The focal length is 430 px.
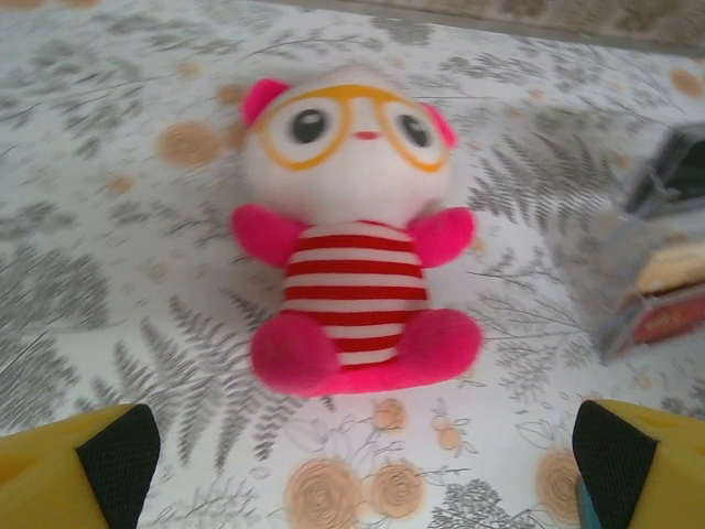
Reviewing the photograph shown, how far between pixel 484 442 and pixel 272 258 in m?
0.166

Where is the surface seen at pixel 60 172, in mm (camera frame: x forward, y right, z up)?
(268, -187, 59)

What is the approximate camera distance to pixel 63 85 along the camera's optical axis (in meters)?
0.294

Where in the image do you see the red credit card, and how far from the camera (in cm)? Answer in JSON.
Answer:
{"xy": [672, 320], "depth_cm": 27.7}

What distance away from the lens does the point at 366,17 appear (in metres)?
0.385

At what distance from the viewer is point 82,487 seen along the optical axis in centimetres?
7.1

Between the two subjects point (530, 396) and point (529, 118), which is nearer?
point (530, 396)

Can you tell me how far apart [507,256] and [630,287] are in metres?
0.080

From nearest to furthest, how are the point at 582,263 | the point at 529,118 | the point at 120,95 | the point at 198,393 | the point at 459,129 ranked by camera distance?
1. the point at 198,393
2. the point at 120,95
3. the point at 582,263
4. the point at 459,129
5. the point at 529,118

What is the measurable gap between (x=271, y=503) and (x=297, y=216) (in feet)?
0.492

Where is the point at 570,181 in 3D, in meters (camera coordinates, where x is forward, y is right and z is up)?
(0.357, 0.179, 0.070)

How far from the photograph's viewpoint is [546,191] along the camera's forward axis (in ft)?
1.137

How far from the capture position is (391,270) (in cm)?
21.7

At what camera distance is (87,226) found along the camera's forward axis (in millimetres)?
258

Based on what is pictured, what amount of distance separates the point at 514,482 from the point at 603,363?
4.23 inches

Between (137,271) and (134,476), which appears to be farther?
(137,271)

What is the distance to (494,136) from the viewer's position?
1.176 ft

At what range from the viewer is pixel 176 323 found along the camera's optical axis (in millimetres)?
247
